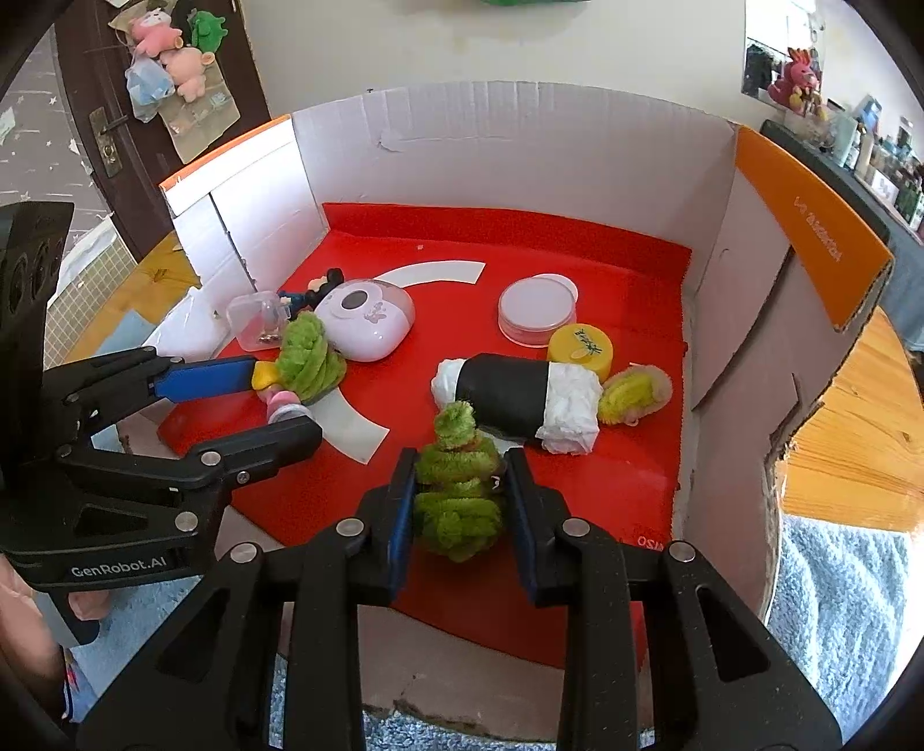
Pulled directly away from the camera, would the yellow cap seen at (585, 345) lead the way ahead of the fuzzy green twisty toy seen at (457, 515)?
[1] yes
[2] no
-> [1] yes
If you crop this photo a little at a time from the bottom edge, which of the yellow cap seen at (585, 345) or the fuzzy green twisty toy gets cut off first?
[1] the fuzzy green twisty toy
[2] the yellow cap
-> [1] the fuzzy green twisty toy
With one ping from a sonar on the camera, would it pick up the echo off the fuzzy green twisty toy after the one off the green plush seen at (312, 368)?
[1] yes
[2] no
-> [2] no
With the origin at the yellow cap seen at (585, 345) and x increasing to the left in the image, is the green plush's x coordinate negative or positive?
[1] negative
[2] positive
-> [2] positive
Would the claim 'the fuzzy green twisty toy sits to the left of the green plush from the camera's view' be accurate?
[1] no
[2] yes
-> [1] no
